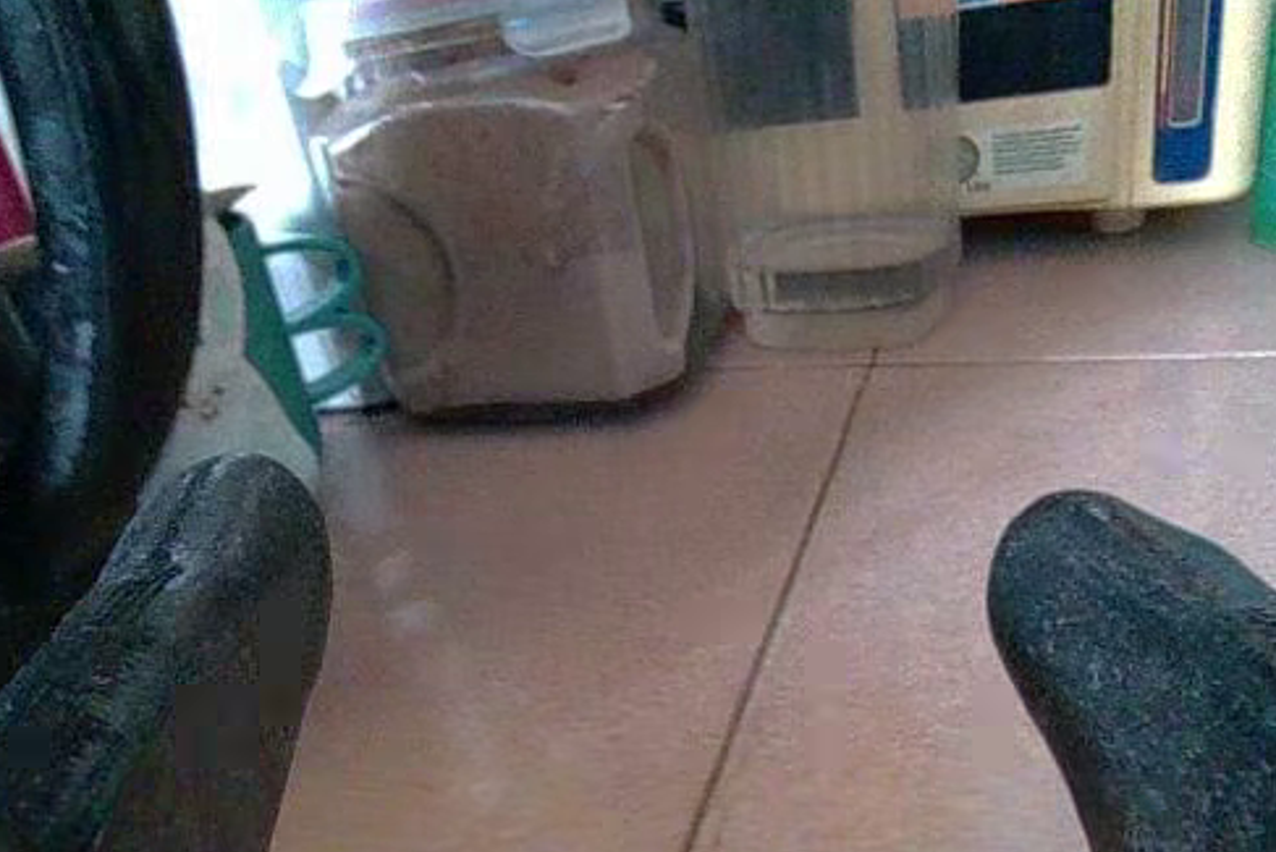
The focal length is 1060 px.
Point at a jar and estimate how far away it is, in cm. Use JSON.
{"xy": [504, 119], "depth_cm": 30.8}
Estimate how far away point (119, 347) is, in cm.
17.1
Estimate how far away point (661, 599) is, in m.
0.27
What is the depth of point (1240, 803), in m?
0.07
